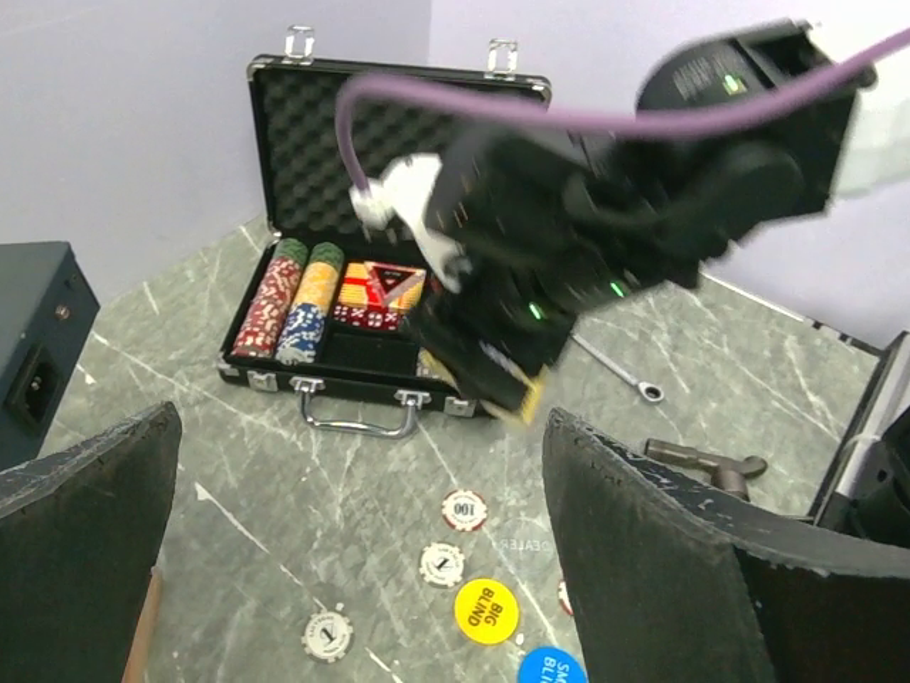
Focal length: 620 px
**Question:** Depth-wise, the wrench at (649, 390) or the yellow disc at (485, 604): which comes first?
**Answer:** the yellow disc

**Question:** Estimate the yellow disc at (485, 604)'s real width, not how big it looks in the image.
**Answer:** roughly 50 mm

